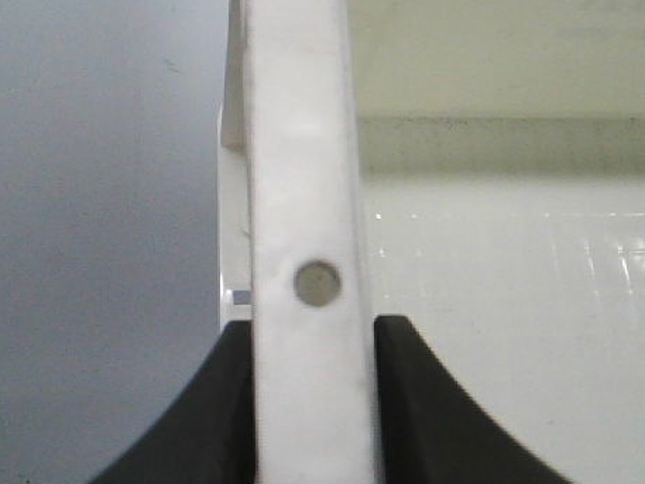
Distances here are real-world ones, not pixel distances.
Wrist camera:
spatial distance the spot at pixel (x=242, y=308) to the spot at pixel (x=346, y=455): 252 mm
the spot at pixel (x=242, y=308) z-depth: 339 mm
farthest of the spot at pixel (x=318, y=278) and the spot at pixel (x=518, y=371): the spot at pixel (x=518, y=371)
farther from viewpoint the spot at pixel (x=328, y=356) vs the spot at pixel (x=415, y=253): the spot at pixel (x=415, y=253)
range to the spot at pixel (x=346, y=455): 90 mm
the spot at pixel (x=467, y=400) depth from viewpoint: 92 mm
